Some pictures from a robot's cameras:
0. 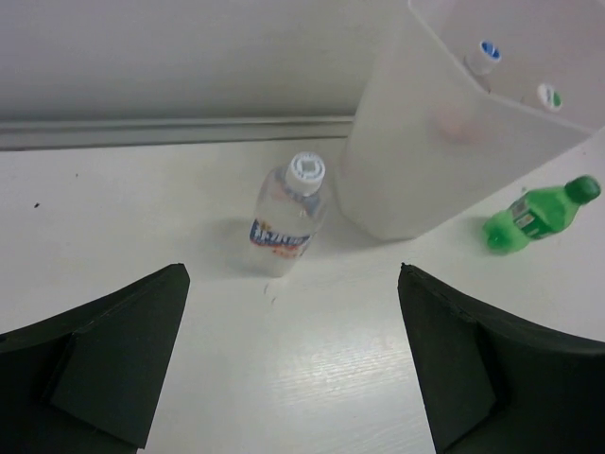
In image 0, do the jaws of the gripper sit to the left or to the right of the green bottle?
left
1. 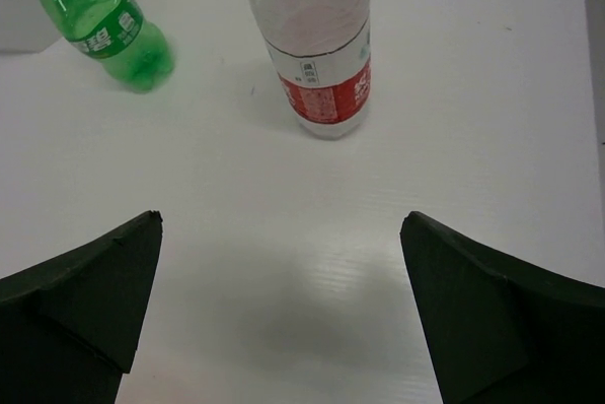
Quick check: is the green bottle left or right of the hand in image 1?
left
